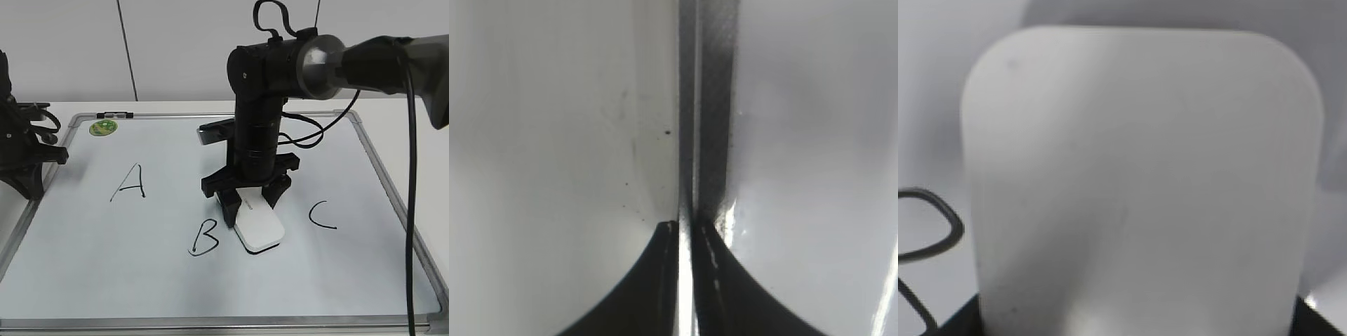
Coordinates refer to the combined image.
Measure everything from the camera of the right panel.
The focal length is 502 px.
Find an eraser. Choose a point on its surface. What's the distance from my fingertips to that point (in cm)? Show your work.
Where the fingertips would meet: pixel (1132, 319), depth ≈ 12.1 cm
Eraser: pixel (1140, 222), depth ≈ 9.3 cm
Ahead = object depth − fingertip depth = 9.3 − 12.1 = -2.8 cm
Right of the fingertips ≈ 0.2 cm
Down from the fingertips ≈ -2.4 cm
Distance = √(ahead² + right² + down²) = √((-2.8)² + 0.2² + (-2.4)²) = 3.7 cm
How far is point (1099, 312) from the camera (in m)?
0.100
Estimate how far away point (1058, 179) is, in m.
0.091
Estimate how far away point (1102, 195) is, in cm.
9.2
